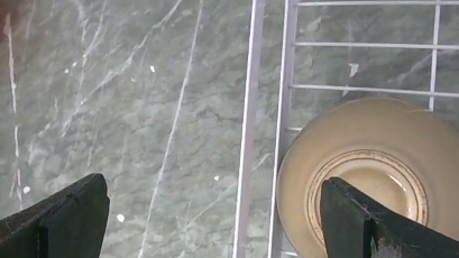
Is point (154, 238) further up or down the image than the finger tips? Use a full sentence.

Point (154, 238) is further down in the image.

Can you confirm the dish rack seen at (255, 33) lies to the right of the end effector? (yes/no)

Yes.

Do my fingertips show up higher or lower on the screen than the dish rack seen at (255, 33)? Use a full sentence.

In the picture, the fingertips appear lower than the dish rack seen at (255, 33).

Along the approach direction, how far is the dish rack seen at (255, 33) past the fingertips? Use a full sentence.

Along the gripper's pointing direction, the dish rack seen at (255, 33) lies ahead of the fingertips by 9.8 cm.

